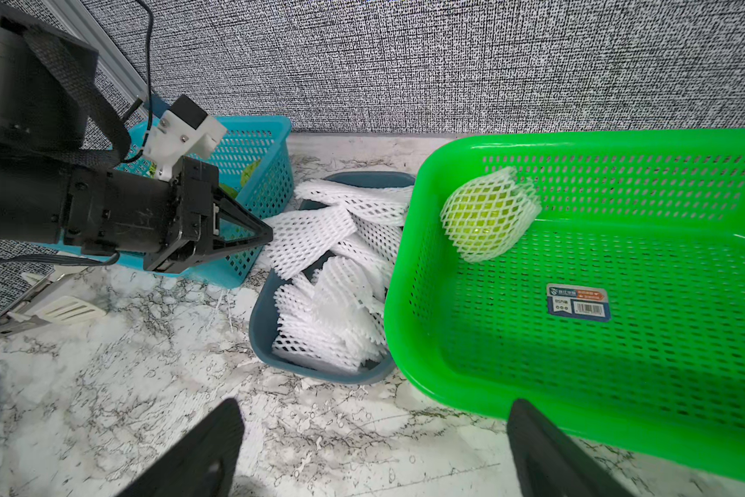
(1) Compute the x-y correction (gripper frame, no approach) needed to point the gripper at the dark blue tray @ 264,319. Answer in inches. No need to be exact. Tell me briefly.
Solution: You'd move 5 in to the left and 4 in down.
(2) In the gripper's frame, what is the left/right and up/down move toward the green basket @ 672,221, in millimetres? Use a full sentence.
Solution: It's 317 mm to the right and 25 mm down in the gripper's frame.
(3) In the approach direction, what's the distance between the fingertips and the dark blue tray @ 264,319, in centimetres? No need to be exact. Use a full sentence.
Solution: Along the gripper's pointing direction, the dark blue tray @ 264,319 lies ahead of the fingertips by 19 cm.
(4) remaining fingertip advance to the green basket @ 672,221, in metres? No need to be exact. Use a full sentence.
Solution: The axial distance from the jaws to the green basket @ 672,221 is 0.24 m.
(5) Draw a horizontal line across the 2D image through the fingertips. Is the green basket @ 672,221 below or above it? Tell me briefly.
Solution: In the 2D image, the green basket @ 672,221 is above the fingertips.
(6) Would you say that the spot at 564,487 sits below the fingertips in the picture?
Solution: Yes.
